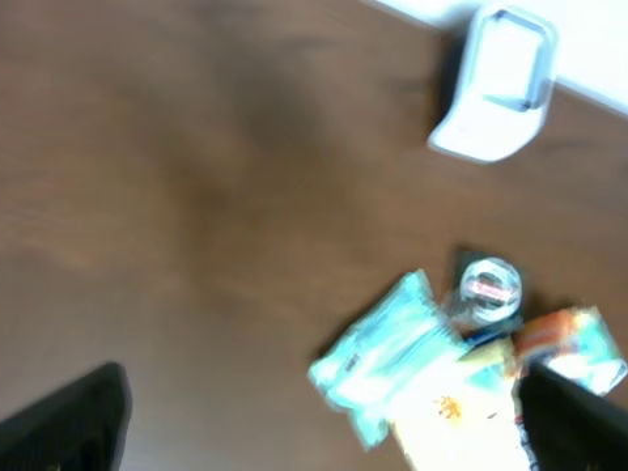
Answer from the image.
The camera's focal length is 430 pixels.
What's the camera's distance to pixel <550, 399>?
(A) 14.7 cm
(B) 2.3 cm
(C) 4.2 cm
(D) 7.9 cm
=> D
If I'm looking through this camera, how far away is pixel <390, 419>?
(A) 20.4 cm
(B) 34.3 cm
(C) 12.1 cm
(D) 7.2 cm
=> B
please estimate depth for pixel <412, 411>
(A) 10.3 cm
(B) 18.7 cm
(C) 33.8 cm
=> C
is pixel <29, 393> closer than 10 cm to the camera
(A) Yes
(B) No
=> B
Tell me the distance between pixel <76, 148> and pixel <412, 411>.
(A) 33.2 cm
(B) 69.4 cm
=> A
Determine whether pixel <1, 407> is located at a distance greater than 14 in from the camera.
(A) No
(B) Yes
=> A
